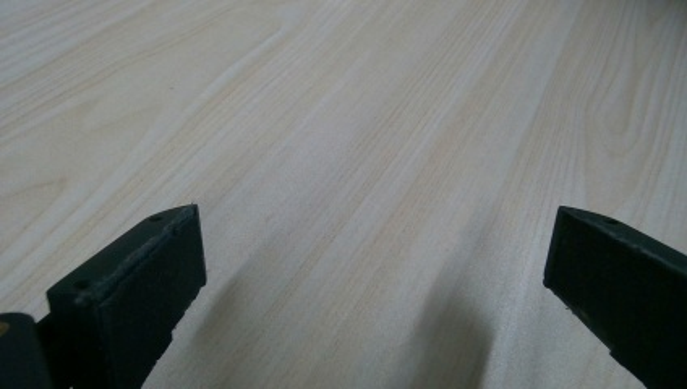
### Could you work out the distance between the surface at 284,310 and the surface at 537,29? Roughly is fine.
194 millimeters.

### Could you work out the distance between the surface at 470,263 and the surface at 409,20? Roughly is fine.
131 millimeters.

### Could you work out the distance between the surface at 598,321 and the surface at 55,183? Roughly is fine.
163 millimeters.

